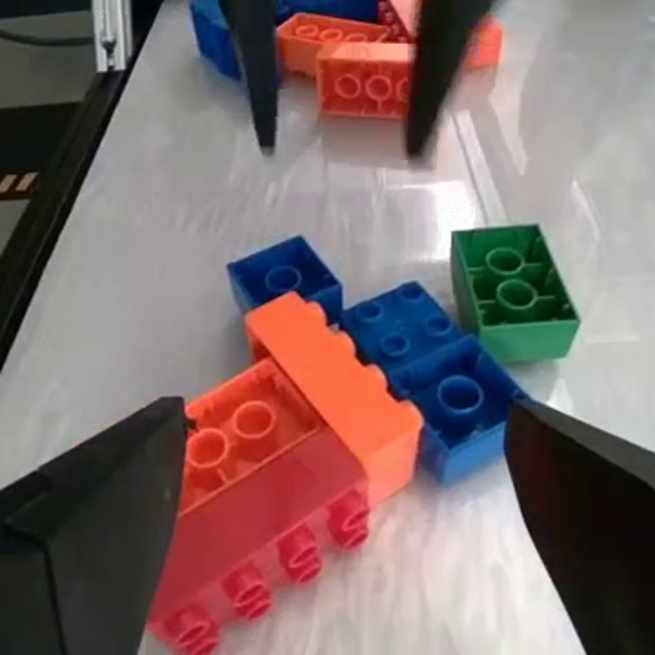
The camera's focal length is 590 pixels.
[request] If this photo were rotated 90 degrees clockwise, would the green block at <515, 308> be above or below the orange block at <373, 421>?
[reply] Below
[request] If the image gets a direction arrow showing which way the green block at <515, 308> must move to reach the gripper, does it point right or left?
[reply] Left
